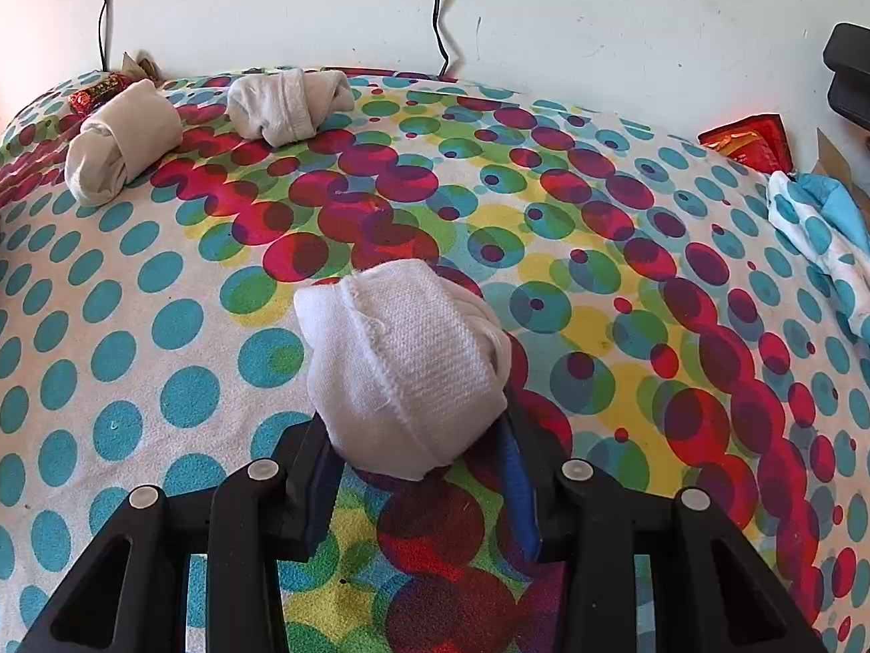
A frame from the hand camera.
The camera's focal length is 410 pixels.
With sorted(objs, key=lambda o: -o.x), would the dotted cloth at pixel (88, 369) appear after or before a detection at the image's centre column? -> After
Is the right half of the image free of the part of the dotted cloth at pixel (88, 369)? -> Yes
